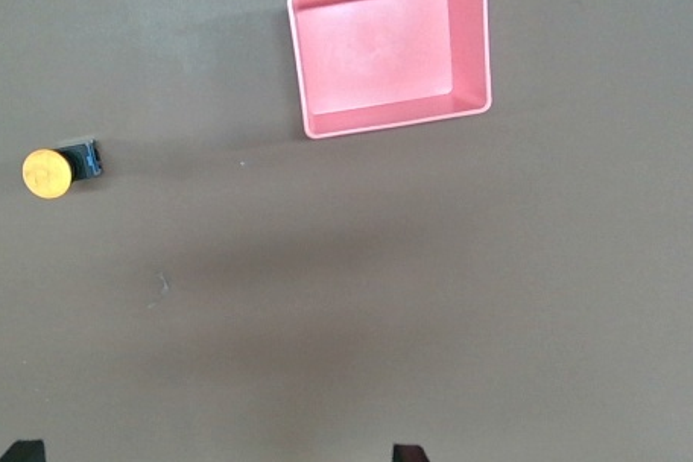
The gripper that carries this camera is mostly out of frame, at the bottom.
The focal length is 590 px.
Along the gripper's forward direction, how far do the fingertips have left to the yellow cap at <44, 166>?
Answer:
0.306 m
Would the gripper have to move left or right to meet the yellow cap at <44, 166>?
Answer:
left
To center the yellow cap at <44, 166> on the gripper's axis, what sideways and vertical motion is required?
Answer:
0.157 m to the left, 0.087 m up
